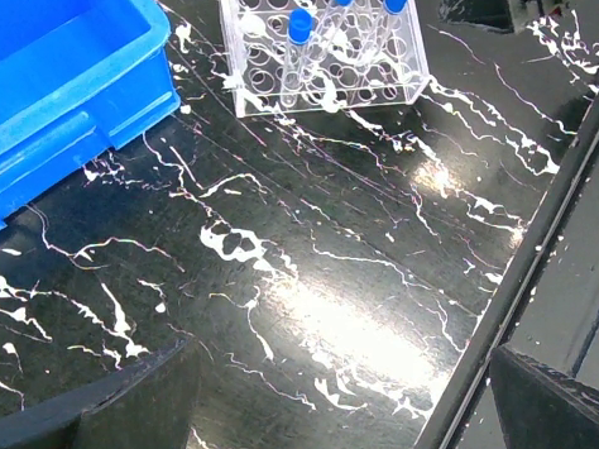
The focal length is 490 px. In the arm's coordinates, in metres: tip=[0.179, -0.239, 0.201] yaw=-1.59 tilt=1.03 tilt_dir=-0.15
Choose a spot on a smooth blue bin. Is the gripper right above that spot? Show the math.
Smooth blue bin: pixel (49, 98)
Going straight down, the gripper lands at: (289, 360)
Error right in the image ≈ -0.128 m
Error up in the image ≈ 0.124 m
Image right, in the arm's axes = (cos(yaw), sin(yaw)) = (cos(-1.59), sin(-1.59)) = (-0.019, -1.000)
Image up, in the arm's axes = (-sin(yaw), cos(yaw)) = (1.000, -0.019)
Move = error right × image right + error up × image up = -0.128 × (-0.019, -1.000) + 0.124 × (1.000, -0.019) = (0.126, 0.126) m
Goal = tip + move = (0.179, -0.239) + (0.126, 0.126) = (0.305, -0.113) m
Distance to move = √(0.126² + 0.126²) = 0.178 m
Lined up (within 0.02 m)? 0.178 ≥ 0.02, so no
